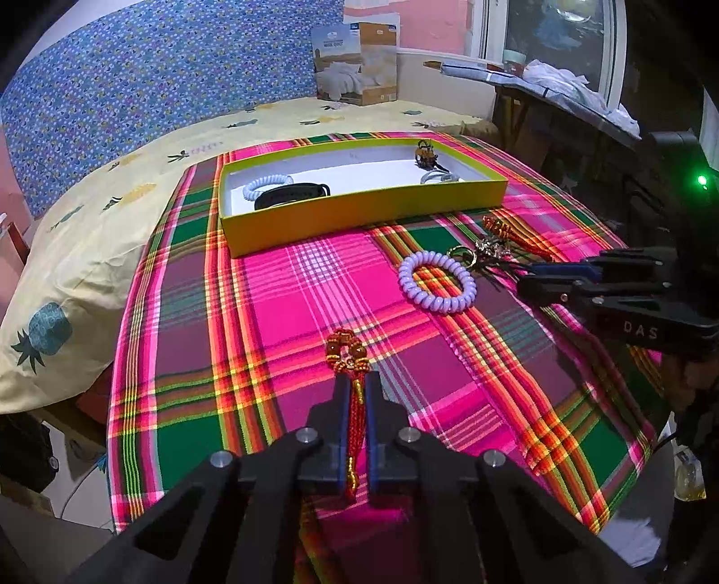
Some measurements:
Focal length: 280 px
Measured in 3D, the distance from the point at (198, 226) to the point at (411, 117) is 111.6 cm.
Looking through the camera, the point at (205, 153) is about 64.1 cm away.
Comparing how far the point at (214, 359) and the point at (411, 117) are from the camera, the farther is the point at (411, 117).
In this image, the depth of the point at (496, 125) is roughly 99.3 cm.
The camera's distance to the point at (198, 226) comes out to 22.1 cm.
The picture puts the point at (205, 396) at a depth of 11.9 cm.
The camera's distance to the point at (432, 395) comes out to 12.4 cm.
